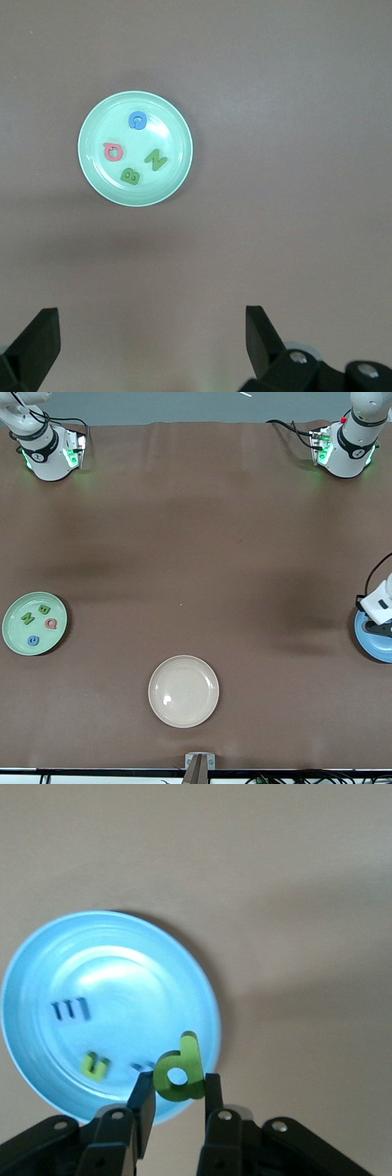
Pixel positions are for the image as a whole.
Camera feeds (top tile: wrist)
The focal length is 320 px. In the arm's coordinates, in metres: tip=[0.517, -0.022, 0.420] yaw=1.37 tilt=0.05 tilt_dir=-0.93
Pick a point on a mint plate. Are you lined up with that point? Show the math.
Mint plate: pixel (94, 168)
Spot straight below the gripper: (173, 194)
Offset right in the picture ~ -0.140 m
Offset up in the picture ~ 0.050 m
Picture right, in the arm's axes = (cos(yaw), sin(yaw)) = (cos(1.37), sin(1.37)) = (0.199, 0.980)
Picture up, in the arm's axes = (-sin(yaw), cos(yaw)) = (-0.980, 0.199)
Move = offset right * picture right + offset up * picture up = -0.140 * (0.199, 0.980) + 0.050 * (-0.980, 0.199) = (-0.077, -0.127) m
Target = tip + move = (0.517, -0.022) + (-0.077, -0.127) = (0.440, -0.149) m
Distance to move = sqrt((-0.077)**2 + (-0.127)**2) = 0.149 m
Lined up (within 0.02 m)? 0.149 >= 0.02, so no
